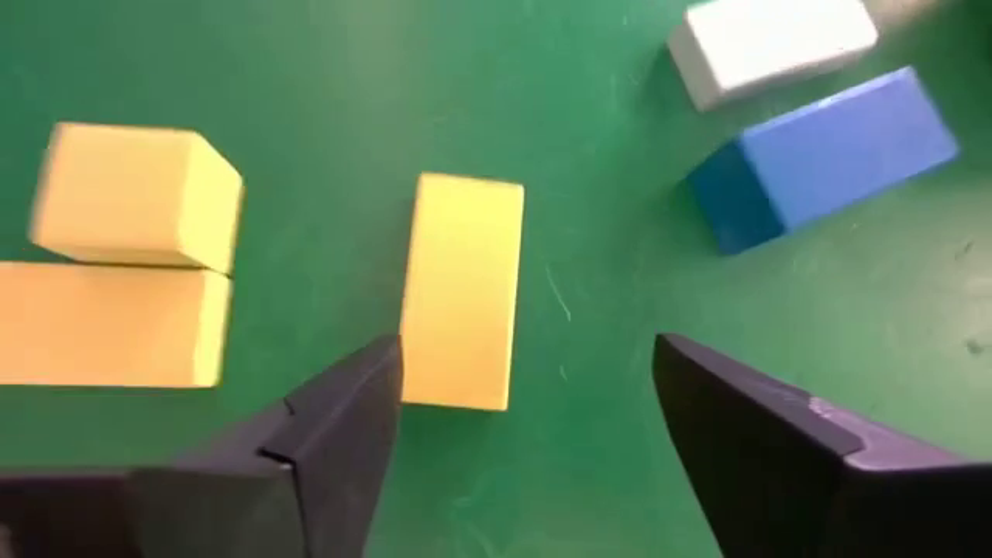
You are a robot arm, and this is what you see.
Which appears later when sweeping across the photo from right to left, the blue block @ <839, 149> or the yellow block @ <459, 296>?
the yellow block

A vertical line sweeps across the photo from left to right. Which does it reach last, the blue block @ <839, 149> or the yellow block @ <459, 296>?
the blue block

